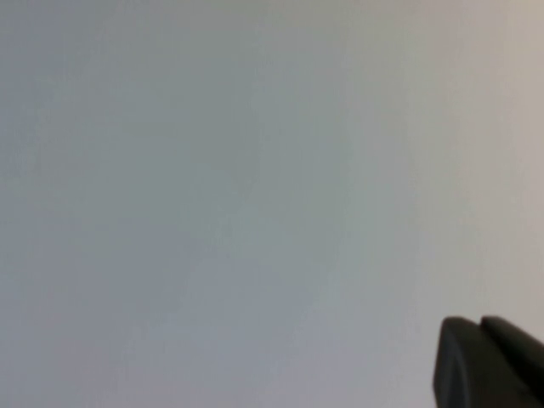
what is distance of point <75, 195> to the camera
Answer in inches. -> 19.2 in.
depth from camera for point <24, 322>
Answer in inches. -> 19.6 in.
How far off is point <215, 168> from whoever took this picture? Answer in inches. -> 19.5 in.
